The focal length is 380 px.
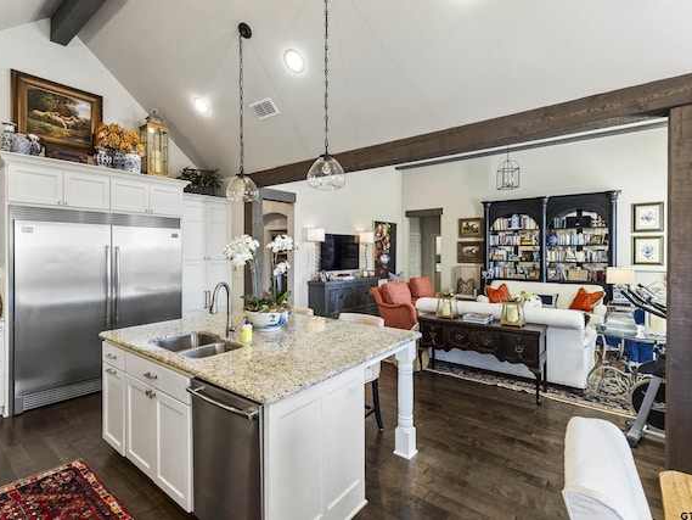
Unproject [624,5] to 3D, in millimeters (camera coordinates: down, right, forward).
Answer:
(-1543, 1686, 2356)

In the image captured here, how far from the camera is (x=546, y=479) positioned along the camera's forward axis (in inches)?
101

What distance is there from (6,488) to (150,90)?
14.2 feet

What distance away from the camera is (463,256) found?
345 inches

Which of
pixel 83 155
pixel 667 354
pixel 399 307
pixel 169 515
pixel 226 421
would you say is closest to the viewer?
pixel 226 421

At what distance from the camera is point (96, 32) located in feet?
13.9

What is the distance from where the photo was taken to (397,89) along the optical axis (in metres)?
3.48

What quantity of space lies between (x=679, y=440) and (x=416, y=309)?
9.69 ft

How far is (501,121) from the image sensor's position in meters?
3.33

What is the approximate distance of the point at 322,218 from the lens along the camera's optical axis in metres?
7.47

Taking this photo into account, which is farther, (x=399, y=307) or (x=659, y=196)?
(x=659, y=196)

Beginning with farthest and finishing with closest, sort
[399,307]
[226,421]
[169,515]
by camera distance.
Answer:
[399,307] → [169,515] → [226,421]

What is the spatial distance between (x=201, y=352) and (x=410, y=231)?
8233mm

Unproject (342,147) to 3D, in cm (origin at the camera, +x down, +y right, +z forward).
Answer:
(-131, -5, 443)

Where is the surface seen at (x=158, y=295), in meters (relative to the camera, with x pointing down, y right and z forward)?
(0.42, -2.24, 4.42)

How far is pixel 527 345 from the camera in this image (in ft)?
12.8

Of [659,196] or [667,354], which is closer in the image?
[667,354]

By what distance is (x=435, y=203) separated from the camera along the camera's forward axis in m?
9.25

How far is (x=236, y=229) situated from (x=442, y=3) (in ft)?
13.0

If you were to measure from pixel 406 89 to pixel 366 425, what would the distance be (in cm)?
300

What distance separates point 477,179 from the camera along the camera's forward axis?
8565 millimetres

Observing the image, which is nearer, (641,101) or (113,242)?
(641,101)

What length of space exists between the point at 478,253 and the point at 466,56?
6.12m
